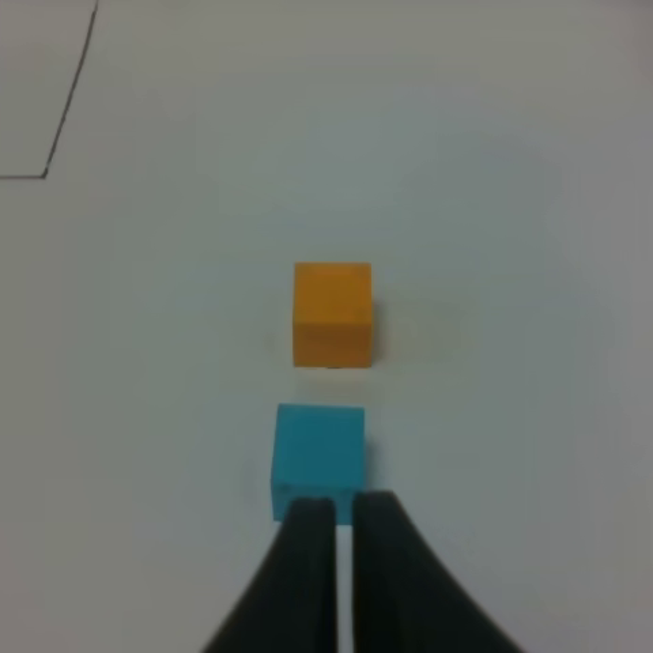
Q1. Tell me how wide the orange block seen at x=331, y=291 is. Report lengths in centimeters.
A1. 3.9 cm

Q2. Figure out the length of the orange block seen at x=331, y=291. Report lengths in centimeters.
A2. 5.5 cm

Q3. Need depth of the teal-blue cube seen at x=320, y=449 from the camera. Report lengths in centimeters.
A3. 37.1 cm

